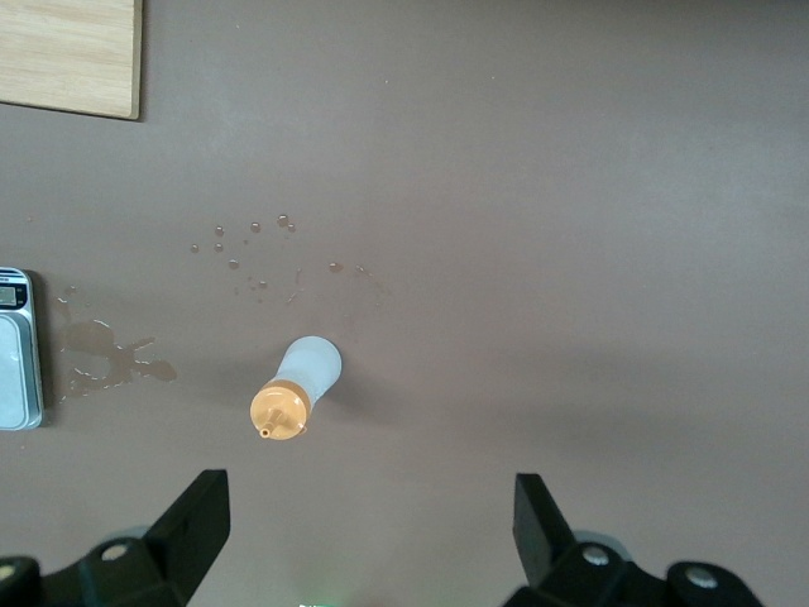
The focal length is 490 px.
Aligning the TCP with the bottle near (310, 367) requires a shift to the left.
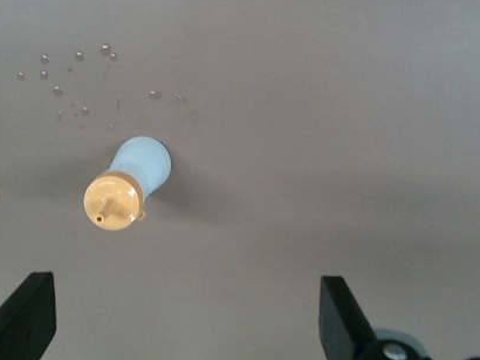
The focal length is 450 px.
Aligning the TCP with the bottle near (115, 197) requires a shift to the left.
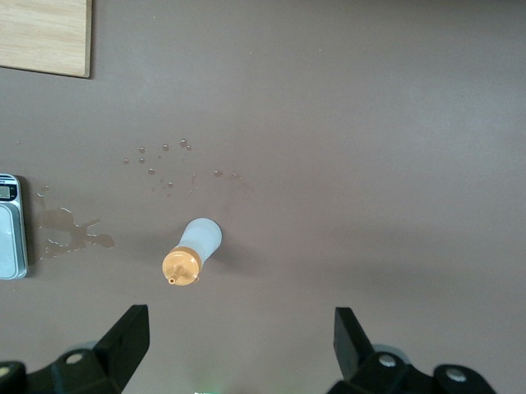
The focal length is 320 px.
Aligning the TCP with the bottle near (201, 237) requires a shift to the left.
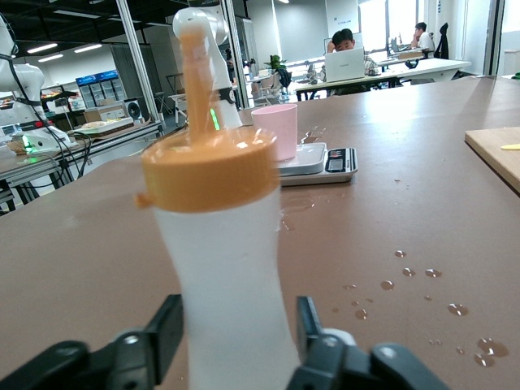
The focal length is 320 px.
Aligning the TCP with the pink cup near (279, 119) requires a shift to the right.
